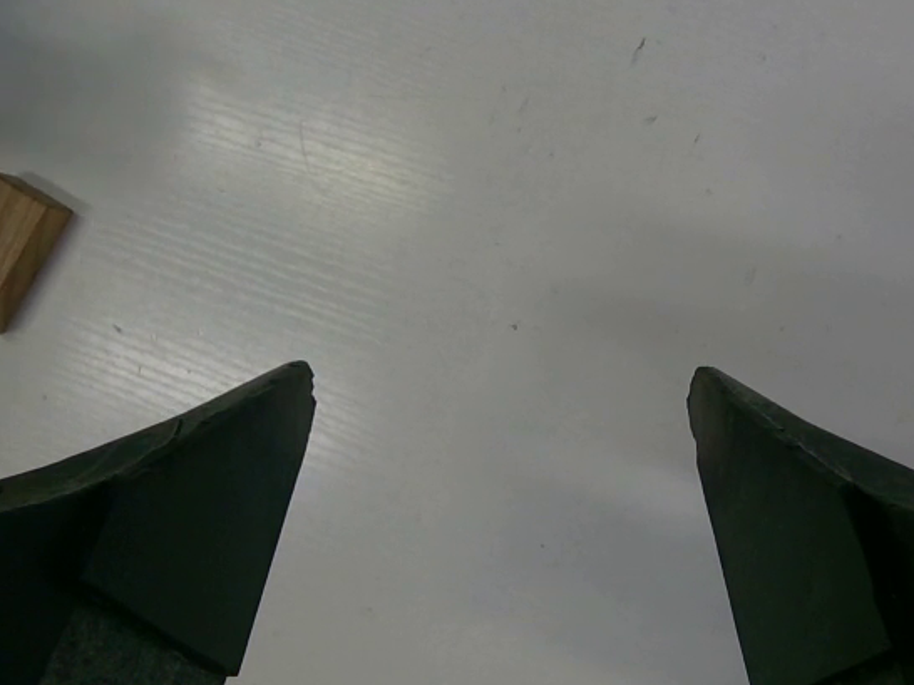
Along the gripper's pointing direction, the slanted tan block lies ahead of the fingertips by 10.4 cm.
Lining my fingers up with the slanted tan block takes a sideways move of 19.3 cm left.
